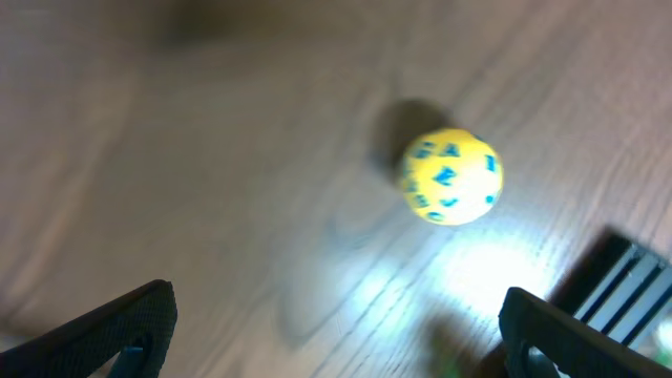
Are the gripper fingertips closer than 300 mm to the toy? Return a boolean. true
